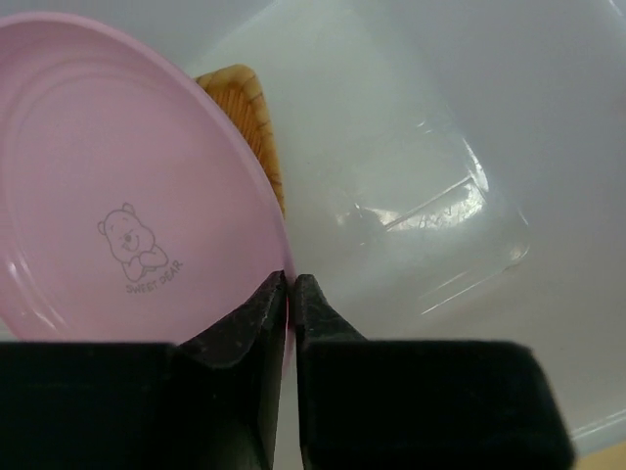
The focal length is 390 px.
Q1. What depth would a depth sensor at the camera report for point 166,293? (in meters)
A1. 0.186

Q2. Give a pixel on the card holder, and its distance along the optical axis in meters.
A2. not in the image

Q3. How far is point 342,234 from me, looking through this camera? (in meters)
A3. 0.264

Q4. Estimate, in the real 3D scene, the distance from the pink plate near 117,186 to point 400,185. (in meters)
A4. 0.170

